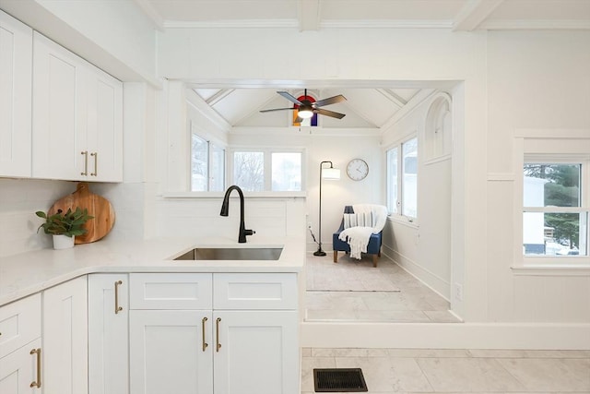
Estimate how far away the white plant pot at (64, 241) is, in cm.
176.4
